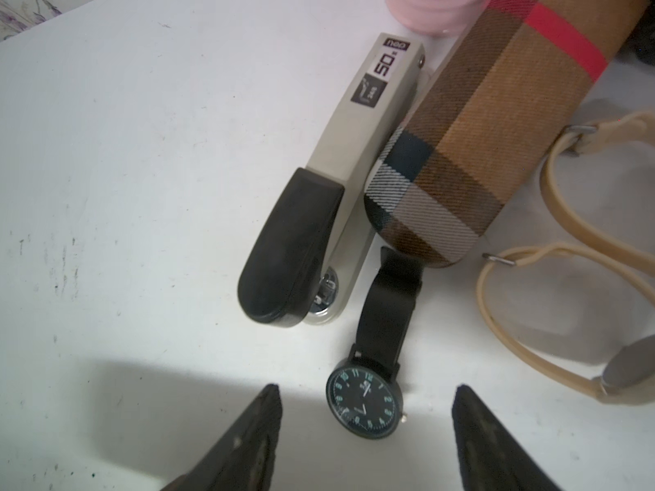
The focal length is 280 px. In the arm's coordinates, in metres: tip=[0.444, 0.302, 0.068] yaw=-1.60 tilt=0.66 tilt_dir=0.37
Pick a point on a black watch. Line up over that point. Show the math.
Black watch: at (365, 404)
Spot straight below the gripper: (388, 368)
Offset right in the image ≈ -0.013 m
Offset up in the image ≈ -0.019 m
Image right, in the arm's axes = (cos(yaw), sin(yaw)) = (cos(-1.60), sin(-1.60)) = (-0.029, -1.000)
Image up, in the arm's axes = (-sin(yaw), cos(yaw)) = (1.000, -0.029)
Move = offset right × image right + offset up × image up = -0.013 × (-0.029, -1.000) + (-0.019) × (1.000, -0.029) = (-0.019, 0.014) m
New position = tip + move = (0.444, 0.302) + (-0.019, 0.014) = (0.425, 0.316) m
Length of the move = √((-0.019)² + 0.014²) = 0.024 m
Lined up already (within 0.02 m)? 0.024 ≥ 0.02, so no
